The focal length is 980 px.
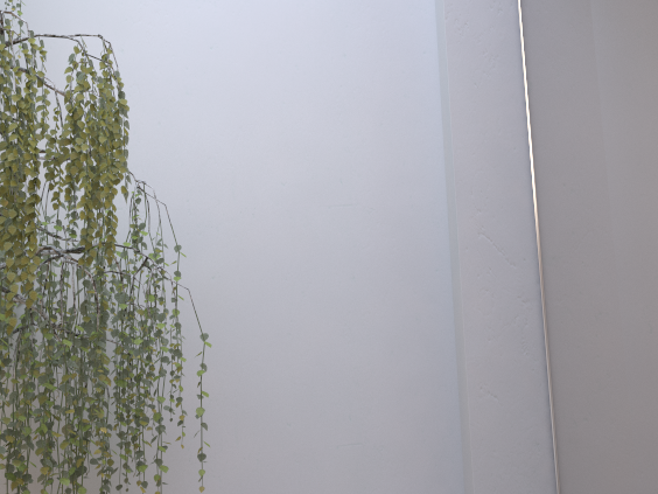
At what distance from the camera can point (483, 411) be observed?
3.32m

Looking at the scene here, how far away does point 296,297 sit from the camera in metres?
3.60

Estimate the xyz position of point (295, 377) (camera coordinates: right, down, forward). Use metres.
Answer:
(-0.10, 0.46, 3.52)

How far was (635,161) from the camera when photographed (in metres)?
2.46

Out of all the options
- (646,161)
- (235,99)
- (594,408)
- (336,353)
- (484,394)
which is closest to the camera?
(646,161)

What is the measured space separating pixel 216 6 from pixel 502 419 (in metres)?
1.90

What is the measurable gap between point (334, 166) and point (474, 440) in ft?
3.82

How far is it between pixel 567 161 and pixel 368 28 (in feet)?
3.82

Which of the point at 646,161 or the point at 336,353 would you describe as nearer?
the point at 646,161

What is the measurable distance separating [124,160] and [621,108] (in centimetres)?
126

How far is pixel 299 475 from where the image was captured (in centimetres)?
343

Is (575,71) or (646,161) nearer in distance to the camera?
(646,161)

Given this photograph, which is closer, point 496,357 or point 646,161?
point 646,161

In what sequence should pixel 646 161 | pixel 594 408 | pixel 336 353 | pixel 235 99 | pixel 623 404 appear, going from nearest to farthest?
1. pixel 646 161
2. pixel 623 404
3. pixel 594 408
4. pixel 336 353
5. pixel 235 99

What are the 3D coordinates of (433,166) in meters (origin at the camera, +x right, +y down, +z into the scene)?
(0.39, -0.31, 3.76)

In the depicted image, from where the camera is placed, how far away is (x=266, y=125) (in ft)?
12.4

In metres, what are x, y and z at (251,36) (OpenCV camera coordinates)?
(-0.29, -0.78, 3.88)

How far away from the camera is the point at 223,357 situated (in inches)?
139

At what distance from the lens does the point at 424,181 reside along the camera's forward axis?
3745 mm

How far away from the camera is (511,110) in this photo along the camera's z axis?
363 cm

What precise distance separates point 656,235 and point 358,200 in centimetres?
157

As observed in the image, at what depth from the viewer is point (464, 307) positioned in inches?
135

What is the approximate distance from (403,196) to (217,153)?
26.9 inches
